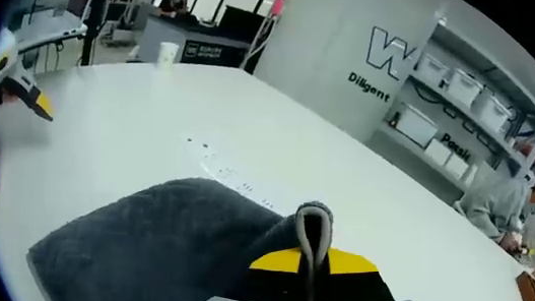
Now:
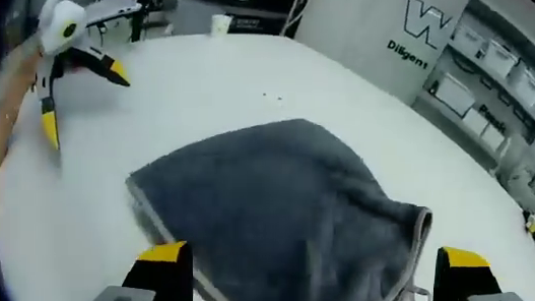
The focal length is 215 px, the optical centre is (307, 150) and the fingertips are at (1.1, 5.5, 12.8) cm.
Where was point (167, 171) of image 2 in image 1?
[64, 245]
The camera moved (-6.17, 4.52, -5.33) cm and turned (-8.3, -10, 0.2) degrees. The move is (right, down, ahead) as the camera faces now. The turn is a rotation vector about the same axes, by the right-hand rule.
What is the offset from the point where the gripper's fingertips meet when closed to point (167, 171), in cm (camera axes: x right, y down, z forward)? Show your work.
Same point in image 1: (64, 245)
Lens distortion: too large to triangulate
Depth ≈ 16.5 cm
Right of the camera ≈ -12.7 cm
Down from the camera ≈ 1.9 cm
Offset = (right, down, depth) − fingertips = (-12.7, 1.9, 16.5) − (1.1, 5.5, 12.8) = (-13.8, -3.6, 3.7) cm
Between the fingers? no
